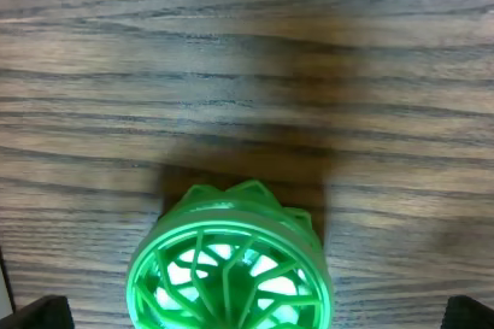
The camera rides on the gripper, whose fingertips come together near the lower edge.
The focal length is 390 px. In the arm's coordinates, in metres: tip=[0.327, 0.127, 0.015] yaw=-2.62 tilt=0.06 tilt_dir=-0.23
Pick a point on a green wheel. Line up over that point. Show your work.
Green wheel: at (228, 286)
Spot straight below the gripper: (249, 319)
Gap right in the image ≈ -0.005 m
Gap up in the image ≈ 0.011 m
Image right, in the arm's axes = (cos(yaw), sin(yaw)) = (cos(-2.62), sin(-2.62)) = (-0.867, -0.498)
Image up, in the arm's axes = (-sin(yaw), cos(yaw)) = (0.498, -0.867)
Move = gap right × image right + gap up × image up = -0.005 × (-0.867, -0.498) + 0.011 × (0.498, -0.867) = (0.010, -0.007) m
Goal = tip + move = (0.327, 0.127) + (0.010, -0.007) = (0.337, 0.120) m
Distance to move = √(0.010² + (-0.007)²) = 0.012 m
Lined up to begin with (within 0.02 m)? 0.012 < 0.02, so yes
